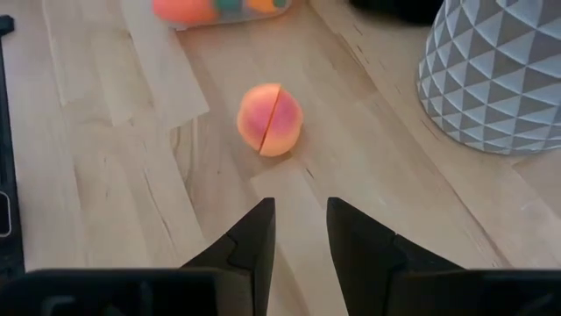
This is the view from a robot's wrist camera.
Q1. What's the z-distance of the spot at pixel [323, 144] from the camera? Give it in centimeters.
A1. 23.6 centimeters

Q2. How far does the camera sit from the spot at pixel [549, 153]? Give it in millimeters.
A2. 209 millimeters

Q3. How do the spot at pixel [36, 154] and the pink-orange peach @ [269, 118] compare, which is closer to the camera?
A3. the pink-orange peach @ [269, 118]

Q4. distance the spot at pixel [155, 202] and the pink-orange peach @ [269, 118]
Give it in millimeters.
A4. 122 millimeters

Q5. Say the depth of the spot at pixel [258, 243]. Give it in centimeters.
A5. 6.8 centimeters

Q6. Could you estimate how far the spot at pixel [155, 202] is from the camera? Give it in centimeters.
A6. 23.8 centimeters

